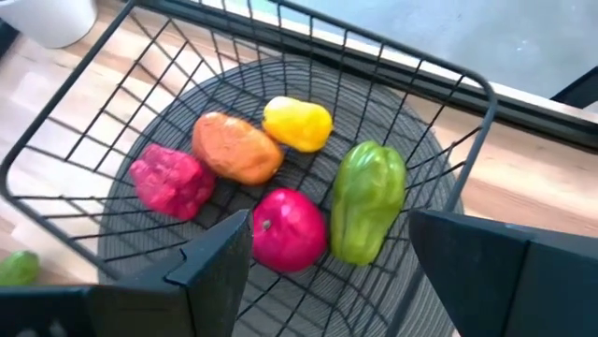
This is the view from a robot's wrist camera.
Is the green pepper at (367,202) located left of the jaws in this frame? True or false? False.
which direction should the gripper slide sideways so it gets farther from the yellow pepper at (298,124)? right
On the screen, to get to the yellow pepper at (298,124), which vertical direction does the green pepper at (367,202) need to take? up
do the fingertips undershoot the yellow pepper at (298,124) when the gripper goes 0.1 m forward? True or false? True.
